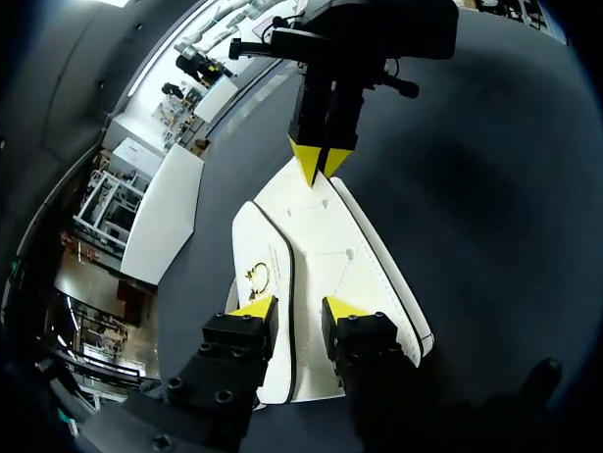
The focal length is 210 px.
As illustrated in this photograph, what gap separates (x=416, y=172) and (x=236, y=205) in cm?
30.6

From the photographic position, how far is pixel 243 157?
0.459m

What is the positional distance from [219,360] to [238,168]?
439 millimetres

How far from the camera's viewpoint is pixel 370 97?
10.37 inches

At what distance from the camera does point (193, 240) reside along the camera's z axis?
1.492 ft

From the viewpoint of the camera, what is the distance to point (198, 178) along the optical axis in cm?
62.4

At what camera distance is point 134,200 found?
9.781 ft

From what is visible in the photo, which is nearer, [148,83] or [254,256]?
[254,256]

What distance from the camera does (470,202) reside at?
13.1cm

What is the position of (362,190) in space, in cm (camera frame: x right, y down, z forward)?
(6.4, -3.8, 21.0)

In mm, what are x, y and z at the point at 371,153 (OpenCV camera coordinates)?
(81, -85, 221)

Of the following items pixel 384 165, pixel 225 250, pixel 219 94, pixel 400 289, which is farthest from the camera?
pixel 219 94

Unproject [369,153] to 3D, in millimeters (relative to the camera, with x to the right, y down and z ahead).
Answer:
(79, -85, 224)

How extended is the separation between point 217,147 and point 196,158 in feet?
0.309

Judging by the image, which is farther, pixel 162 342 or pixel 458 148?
pixel 162 342

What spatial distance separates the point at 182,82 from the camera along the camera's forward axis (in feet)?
11.068

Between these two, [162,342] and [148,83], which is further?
[148,83]

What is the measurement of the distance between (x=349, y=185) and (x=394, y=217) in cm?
6.8

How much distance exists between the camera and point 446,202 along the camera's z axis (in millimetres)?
146

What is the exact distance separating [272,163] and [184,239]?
31.2 centimetres

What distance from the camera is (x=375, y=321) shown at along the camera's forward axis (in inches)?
3.19

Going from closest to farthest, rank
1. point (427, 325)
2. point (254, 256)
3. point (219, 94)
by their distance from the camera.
1. point (427, 325)
2. point (254, 256)
3. point (219, 94)

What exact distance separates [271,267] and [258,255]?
0.024 meters
